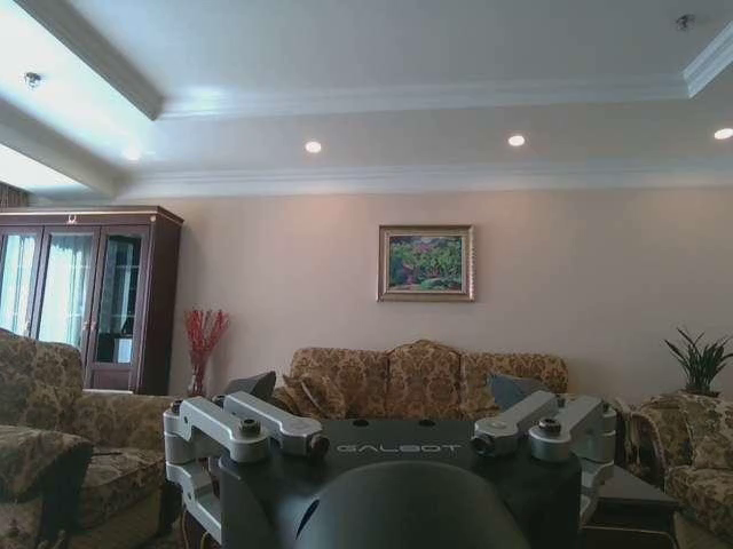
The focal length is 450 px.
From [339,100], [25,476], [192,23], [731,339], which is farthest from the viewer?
[731,339]

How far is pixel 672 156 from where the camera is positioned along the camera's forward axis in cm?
353.8

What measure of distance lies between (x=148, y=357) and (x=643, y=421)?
11.139 ft

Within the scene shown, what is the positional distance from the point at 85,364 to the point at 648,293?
4.441 meters

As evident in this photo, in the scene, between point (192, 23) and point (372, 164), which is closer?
point (192, 23)

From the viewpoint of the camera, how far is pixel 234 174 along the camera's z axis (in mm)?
4034

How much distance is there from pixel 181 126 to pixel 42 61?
2.913ft

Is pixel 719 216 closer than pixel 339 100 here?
No

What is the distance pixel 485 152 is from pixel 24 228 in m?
3.887

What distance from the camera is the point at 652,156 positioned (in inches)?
139.63

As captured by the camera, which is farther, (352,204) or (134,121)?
(352,204)

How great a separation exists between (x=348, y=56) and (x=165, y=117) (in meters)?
1.394

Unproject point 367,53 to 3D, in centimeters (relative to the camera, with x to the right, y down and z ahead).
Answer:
(3.3, -127.7, 254.0)

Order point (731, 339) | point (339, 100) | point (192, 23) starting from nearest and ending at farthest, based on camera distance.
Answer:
point (192, 23) < point (339, 100) < point (731, 339)

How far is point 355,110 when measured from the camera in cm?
293.4

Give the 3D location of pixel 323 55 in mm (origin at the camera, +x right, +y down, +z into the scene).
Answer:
(-217, -1278, 2569)

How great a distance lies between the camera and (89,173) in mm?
3833

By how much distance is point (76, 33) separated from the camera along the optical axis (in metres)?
2.372

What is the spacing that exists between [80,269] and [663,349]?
15.422 ft

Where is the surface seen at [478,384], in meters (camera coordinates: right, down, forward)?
(0.828, 0.766, 3.170)

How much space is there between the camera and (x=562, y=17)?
2.239 meters

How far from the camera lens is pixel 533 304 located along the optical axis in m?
3.582

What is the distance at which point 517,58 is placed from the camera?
256.1cm
